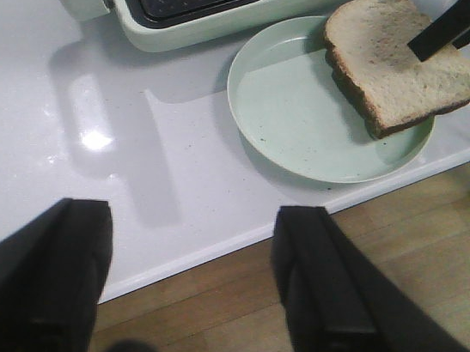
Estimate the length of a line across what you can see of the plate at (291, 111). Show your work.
Actual size ≈ 17.7 cm
Edge pixels: (247, 42), (387, 174)
Apparent size = √((387 − 247)² + (174 − 42)²) = 192 px
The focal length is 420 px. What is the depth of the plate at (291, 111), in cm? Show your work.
Depth = focal length × actual size ÷ apparent size = 420 × 17.7 ÷ 192 = 38.7 cm
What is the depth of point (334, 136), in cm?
38.3
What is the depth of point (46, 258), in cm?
9.0
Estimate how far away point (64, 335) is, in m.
0.077
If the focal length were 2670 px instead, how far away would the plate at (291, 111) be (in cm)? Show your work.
Depth = focal length × actual size ÷ apparent size = 2670 × 17.7 ÷ 192 = 246.1 cm
